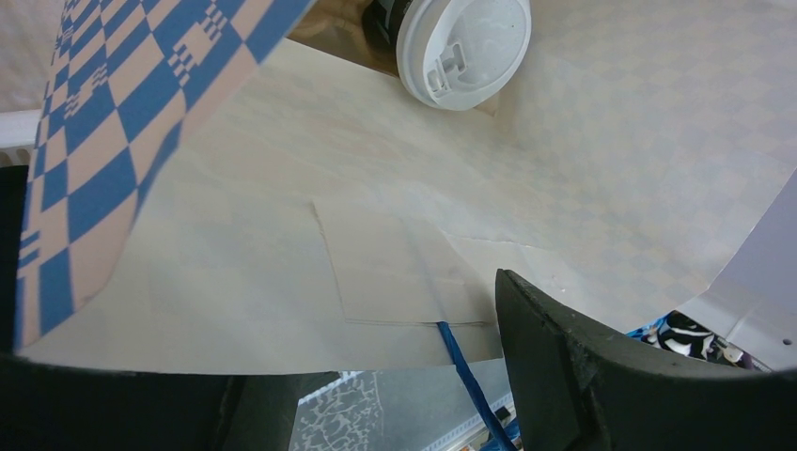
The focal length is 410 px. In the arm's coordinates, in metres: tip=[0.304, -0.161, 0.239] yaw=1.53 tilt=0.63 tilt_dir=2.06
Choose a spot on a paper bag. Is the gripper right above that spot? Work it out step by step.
Paper bag: pixel (338, 211)
Where the gripper would land: (405, 278)
Offset right in the image ≈ -0.009 m
Offset up in the image ≈ 0.013 m
Image right, in the arm's axes = (cos(yaw), sin(yaw)) = (cos(1.53), sin(1.53)) = (0.041, 0.999)
Image up, in the arm's axes = (-sin(yaw), cos(yaw)) = (-0.999, 0.041)
Move = offset right × image right + offset up × image up = -0.009 × (0.041, 0.999) + 0.013 × (-0.999, 0.041) = (-0.013, -0.008) m
Goal = tip + move = (0.304, -0.161) + (-0.013, -0.008) = (0.291, -0.169) m
Distance to move = √((-0.013)² + (-0.008)²) = 0.015 m
Lined up (within 0.02 m)? 0.015 < 0.02, so yes
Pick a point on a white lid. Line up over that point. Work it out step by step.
White lid: pixel (463, 37)
Where the gripper would land: (405, 278)
Offset right in the image ≈ 0.115 m
Offset up in the image ≈ 0.061 m
Image right, in the arm's axes = (cos(yaw), sin(yaw)) = (cos(1.53), sin(1.53)) = (0.041, 0.999)
Image up, in the arm's axes = (-sin(yaw), cos(yaw)) = (-0.999, 0.041)
Move = offset right × image right + offset up × image up = 0.115 × (0.041, 0.999) + 0.061 × (-0.999, 0.041) = (-0.056, 0.117) m
Goal = tip + move = (0.304, -0.161) + (-0.056, 0.117) = (0.248, -0.044) m
Distance to move = √((-0.056)² + 0.117²) = 0.130 m
Lined up already (within 0.02 m)? 0.130 ≥ 0.02, so no
